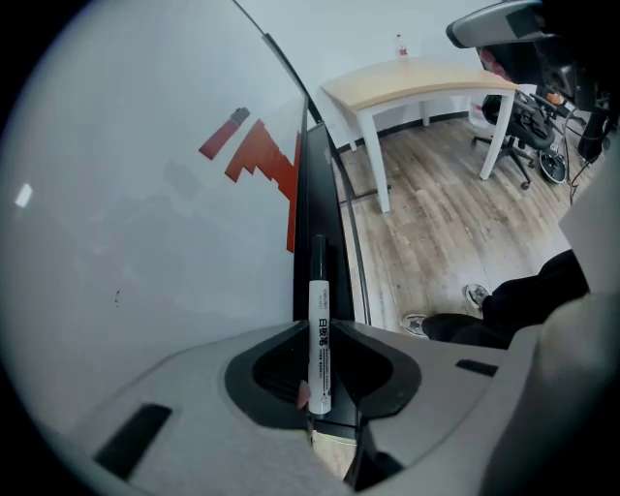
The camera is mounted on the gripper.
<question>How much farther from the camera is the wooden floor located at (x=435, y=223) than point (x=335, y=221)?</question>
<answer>Approx. 0.662 meters.</answer>
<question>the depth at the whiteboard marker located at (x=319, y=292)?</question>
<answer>Approx. 0.114 meters.</answer>
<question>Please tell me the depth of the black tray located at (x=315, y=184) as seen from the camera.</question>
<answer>Approx. 0.177 meters.</answer>
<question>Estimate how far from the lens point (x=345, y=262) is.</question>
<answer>Approx. 0.130 meters.</answer>
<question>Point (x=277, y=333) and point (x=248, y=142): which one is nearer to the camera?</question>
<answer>Point (x=277, y=333).</answer>
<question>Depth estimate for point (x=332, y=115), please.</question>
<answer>Approx. 1.115 meters.</answer>
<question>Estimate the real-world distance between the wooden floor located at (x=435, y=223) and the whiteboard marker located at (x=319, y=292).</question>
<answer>Approx. 1.076 meters.</answer>
